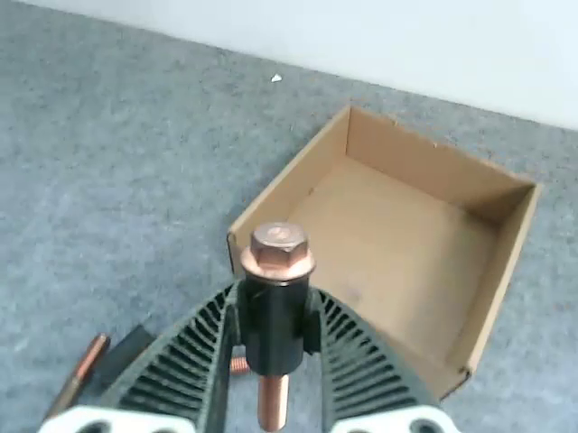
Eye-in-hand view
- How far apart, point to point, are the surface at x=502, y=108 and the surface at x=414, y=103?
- Approx. 8.6 cm.
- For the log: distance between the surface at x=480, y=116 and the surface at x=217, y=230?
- Approx. 27.8 cm.
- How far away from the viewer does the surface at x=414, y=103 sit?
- Approx. 41.0 cm.
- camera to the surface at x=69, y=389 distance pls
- Approx. 22.5 cm.
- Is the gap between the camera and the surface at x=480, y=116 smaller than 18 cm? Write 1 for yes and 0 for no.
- 0
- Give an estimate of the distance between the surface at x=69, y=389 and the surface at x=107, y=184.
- Approx. 16.1 cm.
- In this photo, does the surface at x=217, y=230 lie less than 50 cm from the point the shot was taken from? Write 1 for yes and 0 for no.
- 1
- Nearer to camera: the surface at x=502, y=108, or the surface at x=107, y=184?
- The surface at x=107, y=184.
